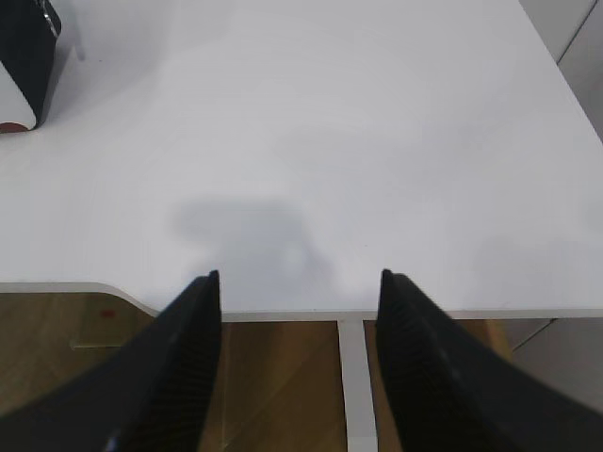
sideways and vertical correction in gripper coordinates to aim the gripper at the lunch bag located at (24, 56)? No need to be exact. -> Left by 0.21 meters, up by 0.03 meters
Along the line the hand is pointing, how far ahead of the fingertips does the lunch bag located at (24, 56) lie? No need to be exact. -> Approx. 0.30 meters
